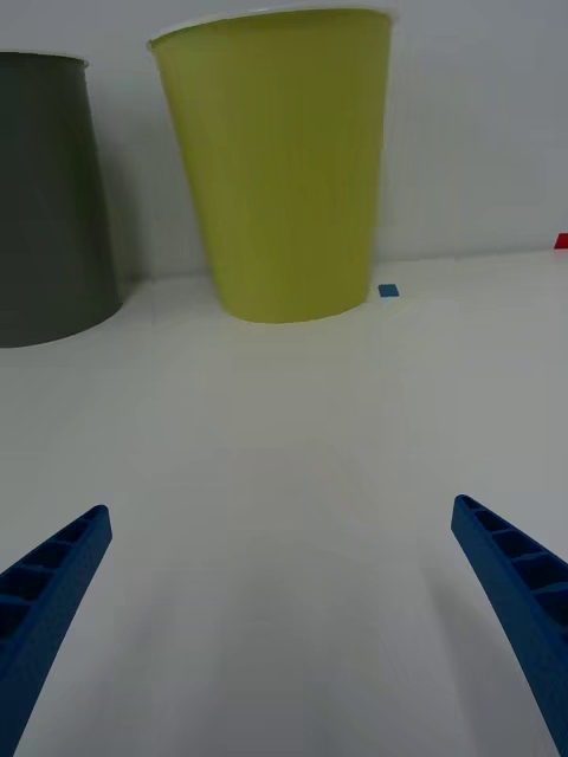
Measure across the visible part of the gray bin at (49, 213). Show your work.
Real span ≈ 23.5 cm
Edges: (60, 57), (60, 338)
Span in pixels = 338 - 57 = 281 px
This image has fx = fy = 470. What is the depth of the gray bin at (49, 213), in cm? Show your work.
Depth = focal length × real span / span in pixels = 470 × 23.5 / 281 = 39.3 cm
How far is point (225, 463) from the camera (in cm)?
26.2
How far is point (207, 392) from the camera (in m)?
0.33
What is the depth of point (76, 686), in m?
0.16
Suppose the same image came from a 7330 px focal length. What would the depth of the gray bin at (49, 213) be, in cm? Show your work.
Depth = focal length × real span / span in pixels = 7330 × 23.5 / 281 = 613.0 cm
